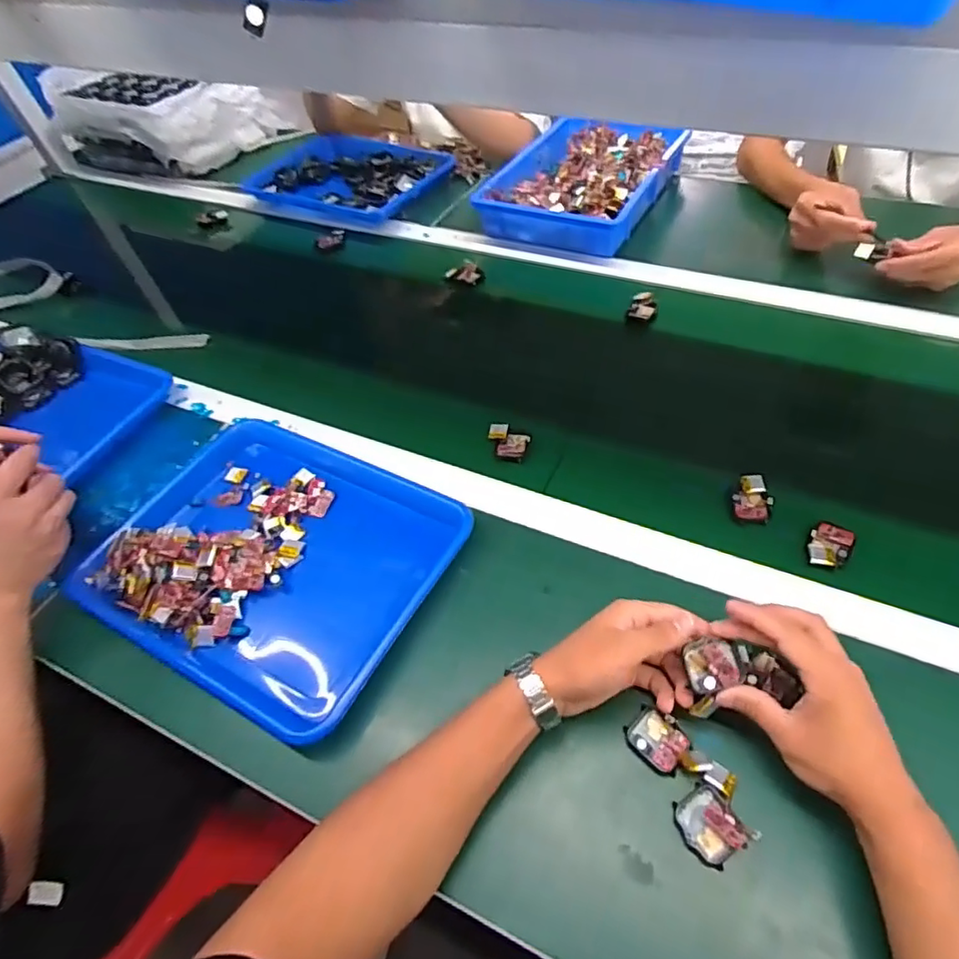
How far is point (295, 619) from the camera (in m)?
0.57
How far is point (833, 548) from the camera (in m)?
0.54
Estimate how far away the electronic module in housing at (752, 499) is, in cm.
58.5
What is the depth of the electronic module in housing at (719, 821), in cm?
41.8
